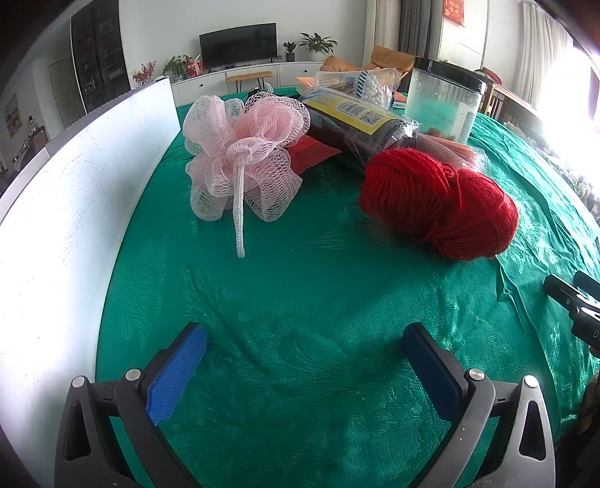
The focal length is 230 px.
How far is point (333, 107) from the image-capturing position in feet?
0.562

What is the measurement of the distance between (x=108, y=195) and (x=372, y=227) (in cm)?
20.5

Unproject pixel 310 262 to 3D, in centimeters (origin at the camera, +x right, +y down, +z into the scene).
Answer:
(0.4, 0.3, 13.7)

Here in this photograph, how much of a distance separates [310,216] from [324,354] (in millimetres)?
94

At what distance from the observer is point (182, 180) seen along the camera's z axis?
0.653 ft

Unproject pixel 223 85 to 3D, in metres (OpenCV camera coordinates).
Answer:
(-0.920, -1.960, 2.005)

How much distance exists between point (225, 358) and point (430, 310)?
0.113 meters

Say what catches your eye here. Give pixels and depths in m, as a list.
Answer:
- white low cabinet (209, 86): 1.968 m

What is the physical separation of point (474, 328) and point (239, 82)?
113.88 inches

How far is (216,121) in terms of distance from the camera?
4.60 inches

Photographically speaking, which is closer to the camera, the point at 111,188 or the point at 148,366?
the point at 148,366

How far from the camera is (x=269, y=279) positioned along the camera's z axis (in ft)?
0.427

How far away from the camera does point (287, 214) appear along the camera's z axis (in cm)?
16.3

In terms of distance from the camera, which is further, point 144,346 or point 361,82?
point 361,82

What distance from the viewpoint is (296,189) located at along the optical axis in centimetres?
15.1

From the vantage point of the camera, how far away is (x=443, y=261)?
0.451 ft

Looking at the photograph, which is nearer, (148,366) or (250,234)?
(148,366)

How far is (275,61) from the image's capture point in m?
2.017
